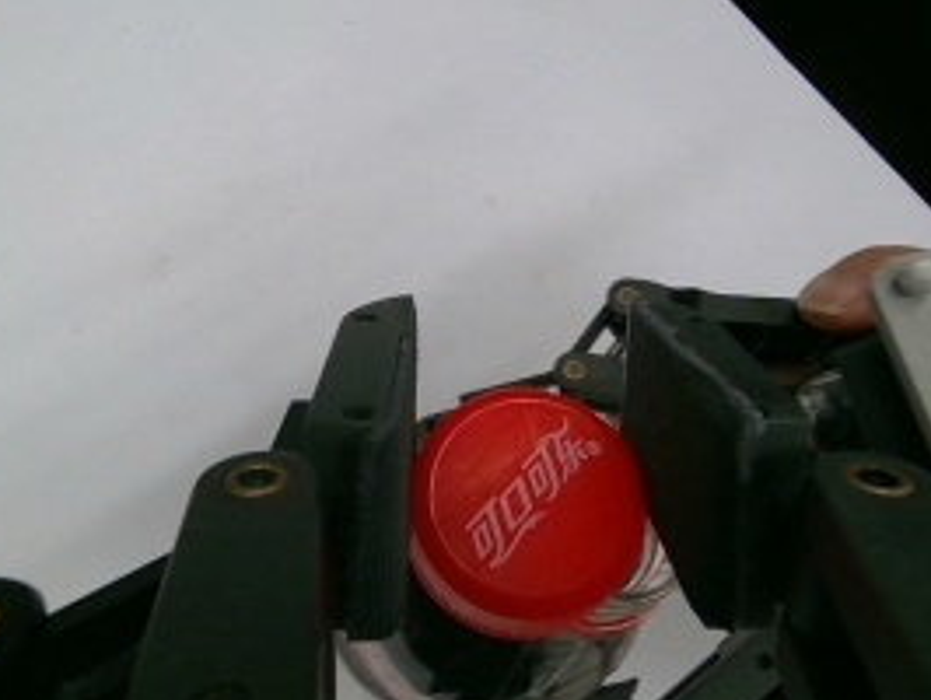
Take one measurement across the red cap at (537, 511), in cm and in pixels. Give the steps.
Real span ≈ 3.2 cm
Edges: (537, 390), (537, 642)
Apparent span = 642 − 390 = 252 px
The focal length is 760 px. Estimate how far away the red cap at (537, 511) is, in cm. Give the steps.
Depth = focal length × real span ÷ apparent span = 760 × 3.2 ÷ 252 = 9.7 cm
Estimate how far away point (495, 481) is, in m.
0.098
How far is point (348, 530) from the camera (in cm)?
8.1
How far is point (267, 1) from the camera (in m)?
0.365
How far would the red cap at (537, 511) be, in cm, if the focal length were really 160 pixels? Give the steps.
Depth = focal length × real span ÷ apparent span = 160 × 3.2 ÷ 252 = 2.0 cm
